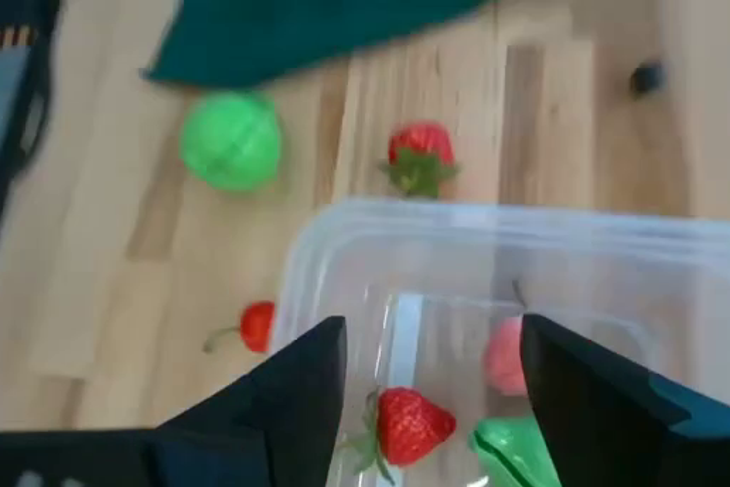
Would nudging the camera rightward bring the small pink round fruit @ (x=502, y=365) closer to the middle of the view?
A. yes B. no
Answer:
A
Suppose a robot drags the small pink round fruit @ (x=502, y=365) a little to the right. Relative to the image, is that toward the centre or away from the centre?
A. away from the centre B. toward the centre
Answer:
A
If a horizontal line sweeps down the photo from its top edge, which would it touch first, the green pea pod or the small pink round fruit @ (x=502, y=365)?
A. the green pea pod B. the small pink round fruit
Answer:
B
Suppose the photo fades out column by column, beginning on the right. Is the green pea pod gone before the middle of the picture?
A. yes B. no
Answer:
A
